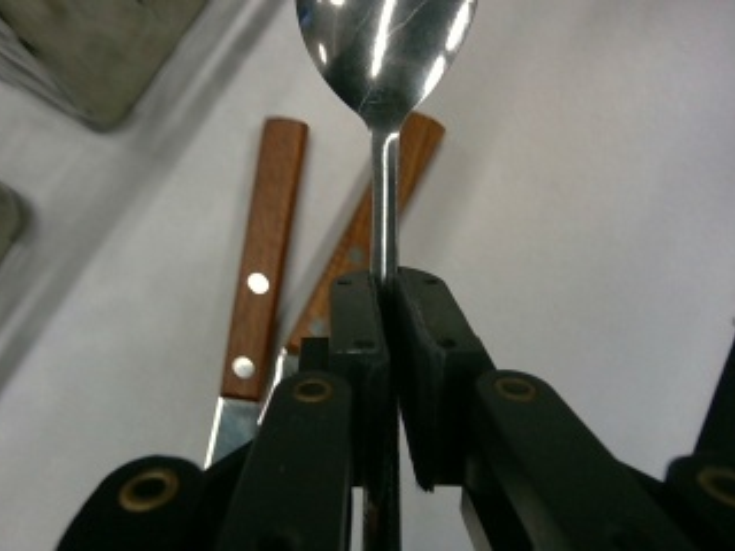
Is it the case that the point at column 72, row 242 is closer to the camera than the spoon at pixel column 384, row 53? True or false? false
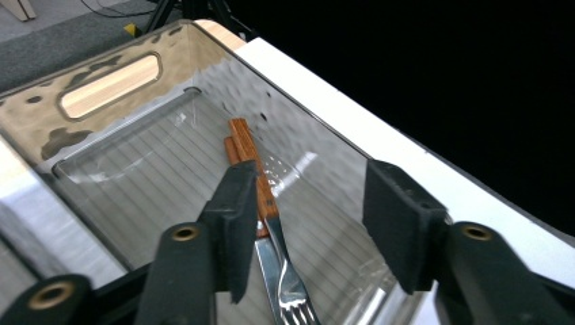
Is it the case that the wooden-handled fork at pixel column 271, row 224 is closer to the camera than the point at column 159, row 122? True or false? true
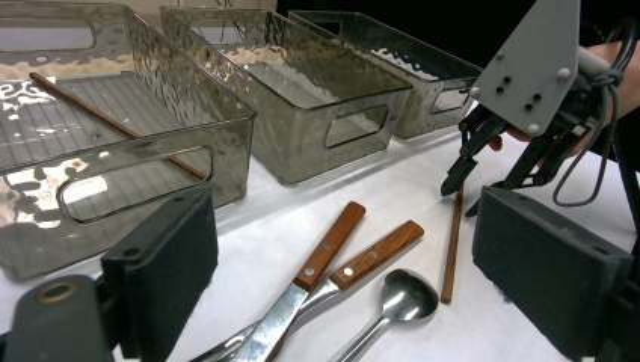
Is it the case that the point at column 251, row 320 is closer to the camera than the point at column 453, row 254? True or false? true
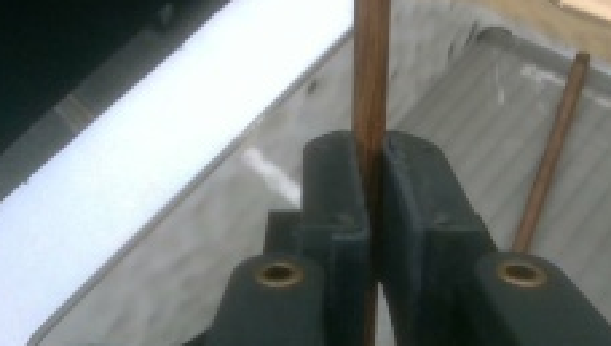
Is it the case that the point at column 100, row 315 is closer to the camera than the point at column 14, row 253? True or false? true
